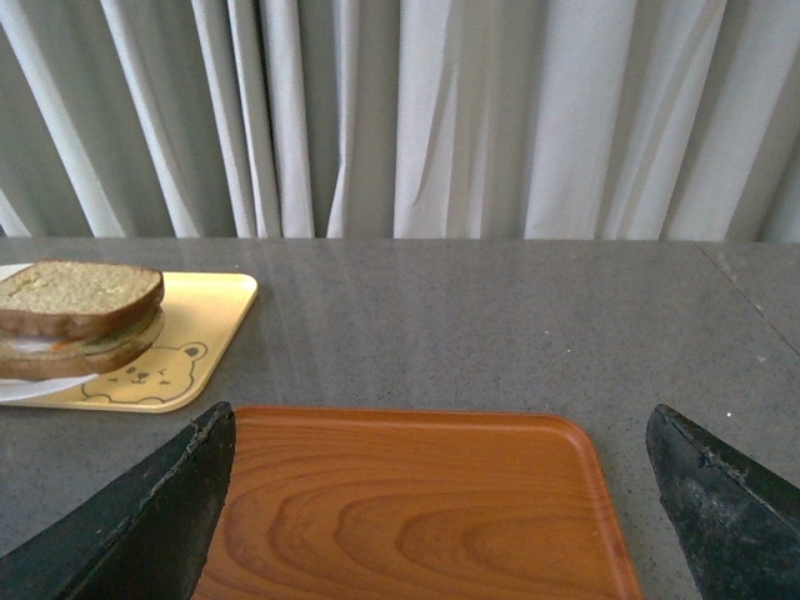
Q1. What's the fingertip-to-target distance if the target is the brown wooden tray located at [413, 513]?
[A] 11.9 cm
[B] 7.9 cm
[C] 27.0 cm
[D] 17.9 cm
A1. C

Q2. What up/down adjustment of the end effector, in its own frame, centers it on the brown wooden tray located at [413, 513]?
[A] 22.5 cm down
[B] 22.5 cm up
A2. A

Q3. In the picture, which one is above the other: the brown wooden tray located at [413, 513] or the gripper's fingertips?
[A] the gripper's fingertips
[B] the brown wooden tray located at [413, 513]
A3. A

